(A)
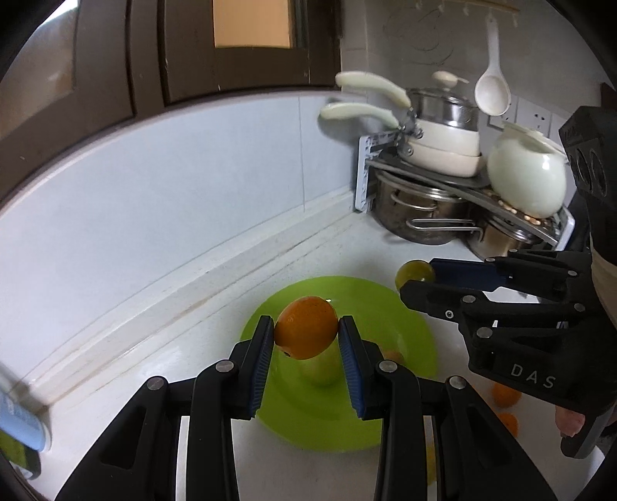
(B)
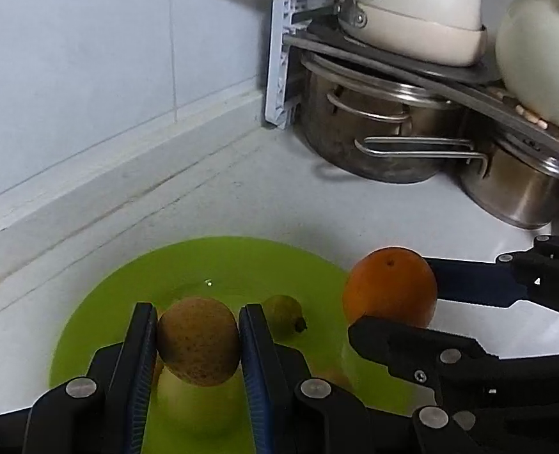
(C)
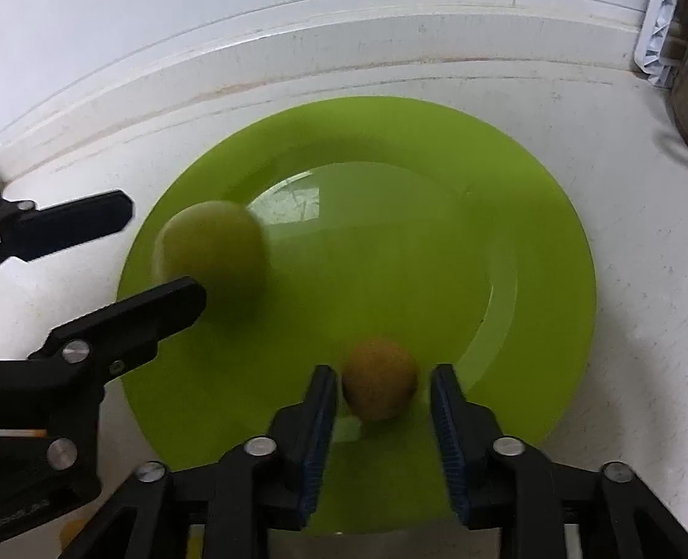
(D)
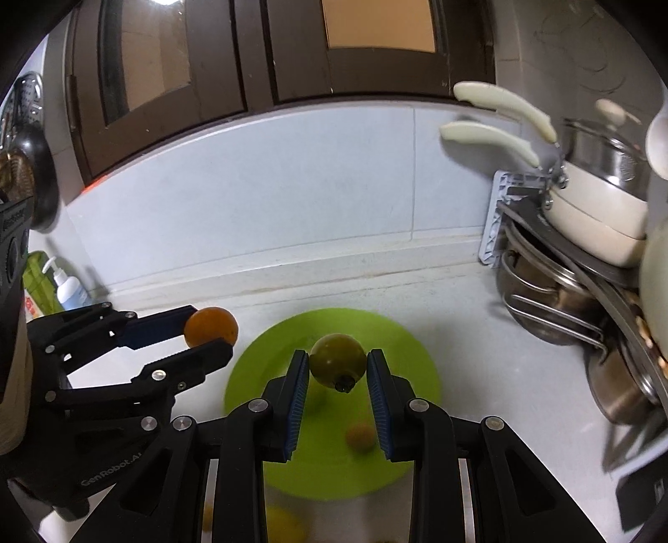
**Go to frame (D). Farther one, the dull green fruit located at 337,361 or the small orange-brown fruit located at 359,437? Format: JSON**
{"result": "small orange-brown fruit"}

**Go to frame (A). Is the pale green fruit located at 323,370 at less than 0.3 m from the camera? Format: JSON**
{"result": true}

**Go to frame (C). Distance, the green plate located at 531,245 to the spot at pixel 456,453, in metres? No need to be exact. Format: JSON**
{"result_m": 0.10}

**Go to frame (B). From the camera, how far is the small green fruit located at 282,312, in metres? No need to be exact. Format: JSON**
{"result_m": 0.25}

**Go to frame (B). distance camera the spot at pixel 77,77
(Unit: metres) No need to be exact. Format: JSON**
{"result_m": 0.25}

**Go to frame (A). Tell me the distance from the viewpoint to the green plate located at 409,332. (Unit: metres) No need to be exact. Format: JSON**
{"result_m": 0.25}

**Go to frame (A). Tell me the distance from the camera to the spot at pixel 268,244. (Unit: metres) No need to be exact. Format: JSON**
{"result_m": 0.36}

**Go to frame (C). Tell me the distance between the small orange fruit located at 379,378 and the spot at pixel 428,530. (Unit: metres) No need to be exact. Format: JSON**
{"result_m": 0.06}

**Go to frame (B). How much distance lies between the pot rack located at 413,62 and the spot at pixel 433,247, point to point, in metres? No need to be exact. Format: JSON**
{"result_m": 0.17}

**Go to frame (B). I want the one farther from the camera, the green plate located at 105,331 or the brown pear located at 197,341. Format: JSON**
{"result": "green plate"}

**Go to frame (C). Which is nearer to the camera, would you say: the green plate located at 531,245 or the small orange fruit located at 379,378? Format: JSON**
{"result": "small orange fruit"}

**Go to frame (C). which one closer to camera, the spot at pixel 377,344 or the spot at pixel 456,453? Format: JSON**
{"result": "spot at pixel 456,453"}

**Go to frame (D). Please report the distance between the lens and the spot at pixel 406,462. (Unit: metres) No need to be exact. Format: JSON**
{"result_m": 0.18}

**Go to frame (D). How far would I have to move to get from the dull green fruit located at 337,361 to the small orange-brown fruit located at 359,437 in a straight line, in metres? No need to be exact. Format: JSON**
{"result_m": 0.12}

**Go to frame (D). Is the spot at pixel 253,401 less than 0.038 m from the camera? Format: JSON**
{"result": false}

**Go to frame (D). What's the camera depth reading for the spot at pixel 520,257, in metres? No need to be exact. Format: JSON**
{"result_m": 0.26}

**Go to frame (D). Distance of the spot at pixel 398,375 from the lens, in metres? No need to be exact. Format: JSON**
{"result_m": 0.25}

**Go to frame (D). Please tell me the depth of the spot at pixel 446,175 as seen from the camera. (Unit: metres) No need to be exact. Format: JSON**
{"result_m": 0.32}

